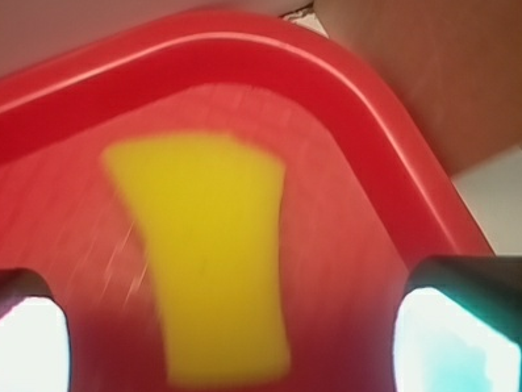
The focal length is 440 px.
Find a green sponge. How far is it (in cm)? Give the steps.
Location: (203, 262)
Opposite edges: (192, 134), (201, 387)
Size in pixels = √((201 - 192)² + (387 - 134)²) = 253 px
Actual size ≈ 7.1 cm
Distance = focal length · actual size / size in pixels = 440 · 7.1 / 253 = 12.3 cm
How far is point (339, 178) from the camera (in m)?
0.13
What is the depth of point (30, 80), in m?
0.13
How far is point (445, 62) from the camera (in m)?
0.12
